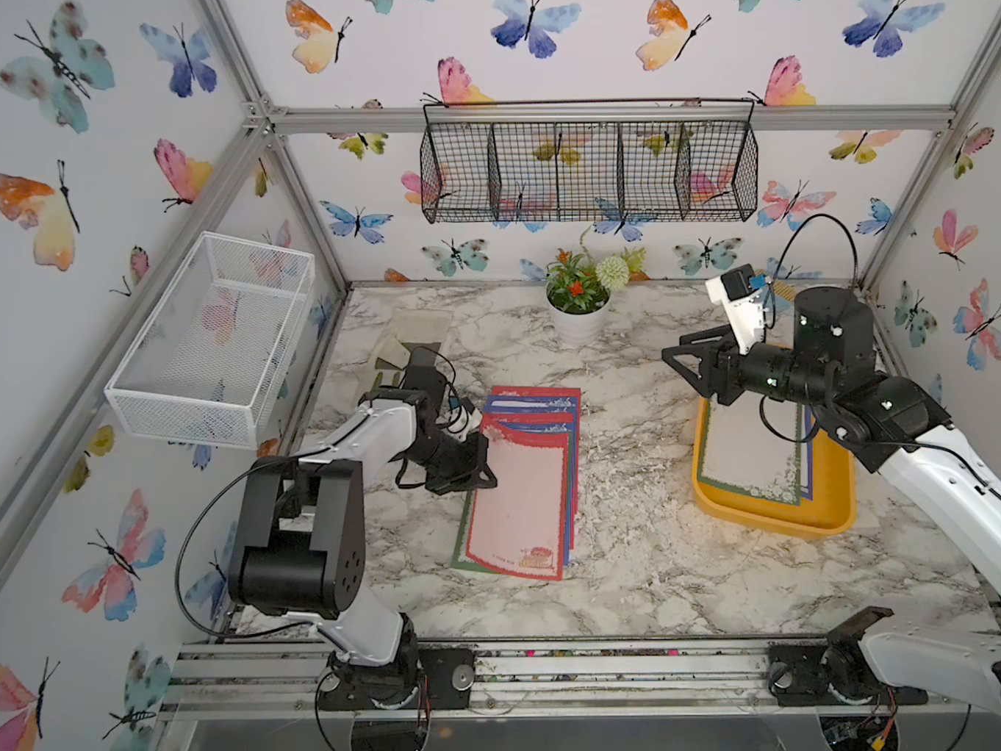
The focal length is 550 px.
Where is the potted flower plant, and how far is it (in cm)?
(579, 288), 101.2 cm
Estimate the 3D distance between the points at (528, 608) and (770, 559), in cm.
37.9
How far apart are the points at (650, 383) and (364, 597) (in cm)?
63.1
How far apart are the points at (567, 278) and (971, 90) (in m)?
0.730
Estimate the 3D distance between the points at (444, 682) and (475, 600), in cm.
11.0
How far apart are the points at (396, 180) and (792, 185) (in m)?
0.771
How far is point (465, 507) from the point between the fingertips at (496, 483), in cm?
6.6
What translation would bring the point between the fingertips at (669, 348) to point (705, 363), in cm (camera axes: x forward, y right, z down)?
-7.6, 2.7, 1.5
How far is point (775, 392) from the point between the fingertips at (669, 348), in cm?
14.4
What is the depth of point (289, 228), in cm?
107.6
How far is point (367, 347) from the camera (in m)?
1.131
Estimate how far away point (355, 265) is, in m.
1.235
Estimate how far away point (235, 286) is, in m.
0.818
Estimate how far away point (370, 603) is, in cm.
58.8
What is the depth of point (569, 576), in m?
0.843
